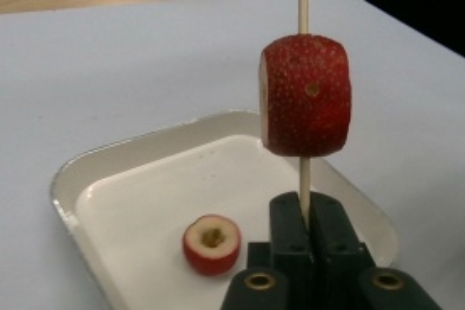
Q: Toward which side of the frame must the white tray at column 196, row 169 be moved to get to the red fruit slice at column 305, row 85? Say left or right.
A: right
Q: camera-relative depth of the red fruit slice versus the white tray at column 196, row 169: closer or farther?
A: closer
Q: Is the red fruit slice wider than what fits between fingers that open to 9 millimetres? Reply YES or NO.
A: YES
